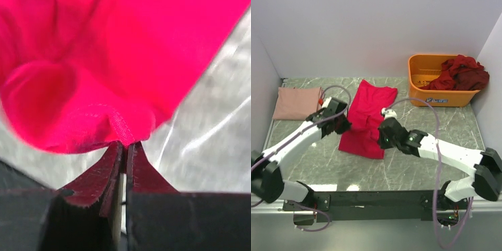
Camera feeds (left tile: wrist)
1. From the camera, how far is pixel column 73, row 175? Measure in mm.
287 mm
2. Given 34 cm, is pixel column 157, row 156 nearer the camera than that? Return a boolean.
true
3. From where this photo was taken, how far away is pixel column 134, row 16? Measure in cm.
23.1 cm
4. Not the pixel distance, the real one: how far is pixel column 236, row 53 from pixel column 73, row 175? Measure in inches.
7.9 in
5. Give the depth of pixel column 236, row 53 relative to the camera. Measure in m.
0.220 m
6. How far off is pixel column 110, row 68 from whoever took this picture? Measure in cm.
24.6 cm
